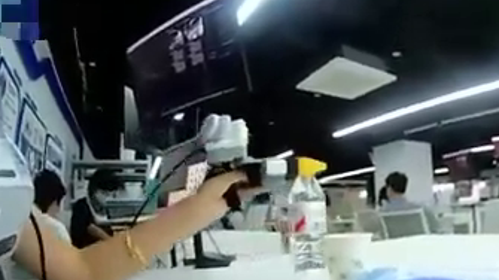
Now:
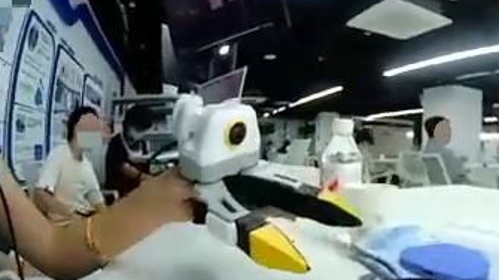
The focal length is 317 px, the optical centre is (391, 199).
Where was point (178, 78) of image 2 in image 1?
[140, 142]
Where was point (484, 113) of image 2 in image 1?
[435, 165]
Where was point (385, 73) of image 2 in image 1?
[334, 134]
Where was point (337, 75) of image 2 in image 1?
[287, 139]
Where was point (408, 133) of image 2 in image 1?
[362, 192]
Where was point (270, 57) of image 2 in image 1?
hidden
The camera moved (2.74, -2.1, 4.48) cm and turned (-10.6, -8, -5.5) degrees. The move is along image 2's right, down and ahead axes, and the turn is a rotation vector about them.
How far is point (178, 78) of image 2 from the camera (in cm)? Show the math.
Same point in image 1: (140, 142)
Lens distortion: too large to triangulate
Estimated depth ≈ 117.2 cm
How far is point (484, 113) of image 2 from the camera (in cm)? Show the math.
Same point in image 1: (435, 165)
Lens distortion: too large to triangulate
Estimated depth ≈ 499.2 cm
